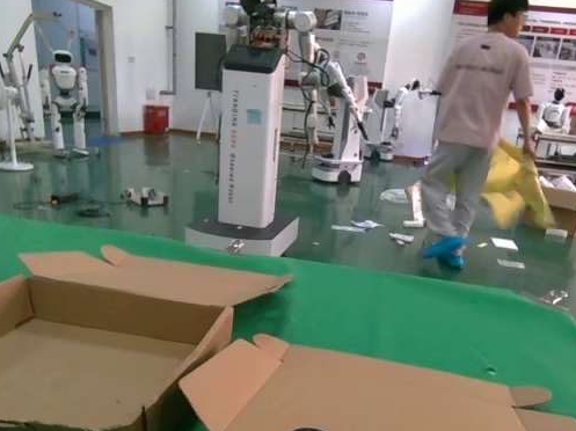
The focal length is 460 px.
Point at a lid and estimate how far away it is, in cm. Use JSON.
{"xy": [57, 265], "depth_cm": 56.9}
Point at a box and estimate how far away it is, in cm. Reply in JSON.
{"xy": [70, 356], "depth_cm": 45.9}
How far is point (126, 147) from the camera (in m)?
6.531
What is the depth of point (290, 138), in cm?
634.7
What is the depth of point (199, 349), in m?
0.401
